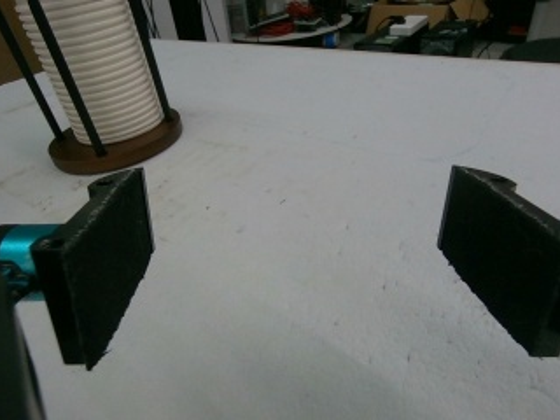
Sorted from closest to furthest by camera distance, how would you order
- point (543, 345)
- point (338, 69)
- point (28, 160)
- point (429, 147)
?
point (543, 345) < point (429, 147) < point (28, 160) < point (338, 69)

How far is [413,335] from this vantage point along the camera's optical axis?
0.470ft

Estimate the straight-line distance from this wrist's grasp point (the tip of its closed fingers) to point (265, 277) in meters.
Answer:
0.068

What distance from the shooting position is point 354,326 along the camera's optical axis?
5.85 inches

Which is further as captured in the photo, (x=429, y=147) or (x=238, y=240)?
(x=429, y=147)

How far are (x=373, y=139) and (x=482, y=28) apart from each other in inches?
86.81

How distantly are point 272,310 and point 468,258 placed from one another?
0.086m

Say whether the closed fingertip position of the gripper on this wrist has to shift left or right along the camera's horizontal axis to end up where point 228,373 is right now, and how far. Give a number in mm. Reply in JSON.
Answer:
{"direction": "left", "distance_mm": 23}

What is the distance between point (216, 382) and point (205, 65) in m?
0.418

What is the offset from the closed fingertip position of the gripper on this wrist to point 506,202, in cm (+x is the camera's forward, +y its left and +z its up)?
(-3.1, -4.3, 0.8)

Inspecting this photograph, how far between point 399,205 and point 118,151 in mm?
197

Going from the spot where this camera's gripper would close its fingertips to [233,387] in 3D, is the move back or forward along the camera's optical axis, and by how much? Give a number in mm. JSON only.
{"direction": "forward", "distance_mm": 21}

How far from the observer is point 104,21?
9.63 inches

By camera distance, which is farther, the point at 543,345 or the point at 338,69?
the point at 338,69

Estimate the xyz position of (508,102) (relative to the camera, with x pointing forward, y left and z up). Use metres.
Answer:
(0.288, -0.170, 0.080)

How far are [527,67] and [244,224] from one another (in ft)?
0.988

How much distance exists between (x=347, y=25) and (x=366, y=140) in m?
2.848

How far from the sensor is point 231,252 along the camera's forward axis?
0.190 m

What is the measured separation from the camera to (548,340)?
74mm

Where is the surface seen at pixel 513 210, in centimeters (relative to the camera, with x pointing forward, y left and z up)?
(8.0, -4.8, 0.0)

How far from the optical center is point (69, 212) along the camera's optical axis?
236 millimetres

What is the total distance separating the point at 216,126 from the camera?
314 mm

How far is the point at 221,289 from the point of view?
0.171 meters

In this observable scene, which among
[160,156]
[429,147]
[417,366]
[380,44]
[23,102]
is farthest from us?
[380,44]

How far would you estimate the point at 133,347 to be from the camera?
151 millimetres

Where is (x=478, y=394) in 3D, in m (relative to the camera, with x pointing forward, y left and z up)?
(0.124, -0.063, -0.059)
